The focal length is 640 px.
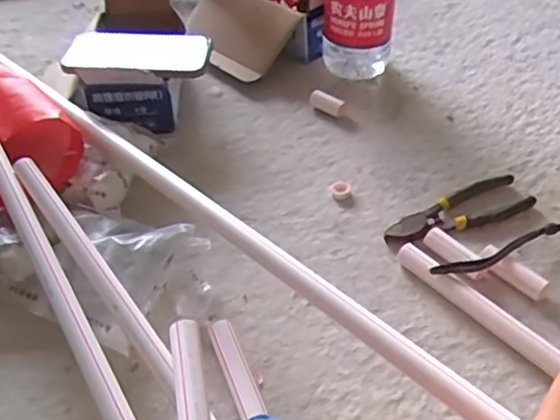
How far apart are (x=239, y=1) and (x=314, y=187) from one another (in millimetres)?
342

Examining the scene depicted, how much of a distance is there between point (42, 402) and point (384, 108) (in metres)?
0.50

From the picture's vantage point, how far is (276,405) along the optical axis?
50.6cm

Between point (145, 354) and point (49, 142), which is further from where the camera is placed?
point (49, 142)

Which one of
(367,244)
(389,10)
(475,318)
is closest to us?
(475,318)

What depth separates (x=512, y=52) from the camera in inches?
33.89

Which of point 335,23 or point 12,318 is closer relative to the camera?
point 12,318

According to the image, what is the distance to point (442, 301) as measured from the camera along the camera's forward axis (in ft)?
1.87

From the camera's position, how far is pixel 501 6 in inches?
37.32

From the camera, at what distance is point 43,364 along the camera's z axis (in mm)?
542

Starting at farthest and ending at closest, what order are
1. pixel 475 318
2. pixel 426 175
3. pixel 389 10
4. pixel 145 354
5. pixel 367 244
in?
pixel 389 10, pixel 426 175, pixel 367 244, pixel 475 318, pixel 145 354

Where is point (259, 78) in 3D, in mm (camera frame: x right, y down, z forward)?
(-26, -166, 811)

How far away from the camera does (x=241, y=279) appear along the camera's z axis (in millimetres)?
603

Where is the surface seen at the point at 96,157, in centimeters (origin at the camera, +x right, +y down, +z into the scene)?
(-18.4, -5.3, 64.3)

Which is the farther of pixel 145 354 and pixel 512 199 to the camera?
pixel 512 199

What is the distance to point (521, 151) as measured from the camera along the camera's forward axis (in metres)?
0.72

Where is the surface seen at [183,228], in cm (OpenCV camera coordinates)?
(-8.7, 1.6, 58.4)

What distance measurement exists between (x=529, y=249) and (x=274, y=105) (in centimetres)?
34.3

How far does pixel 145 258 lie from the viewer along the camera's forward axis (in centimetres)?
56.8

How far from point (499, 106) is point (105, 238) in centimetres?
49.1

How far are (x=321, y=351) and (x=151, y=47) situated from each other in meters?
0.44

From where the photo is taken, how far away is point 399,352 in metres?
0.42

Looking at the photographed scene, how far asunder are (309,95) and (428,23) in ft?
0.87
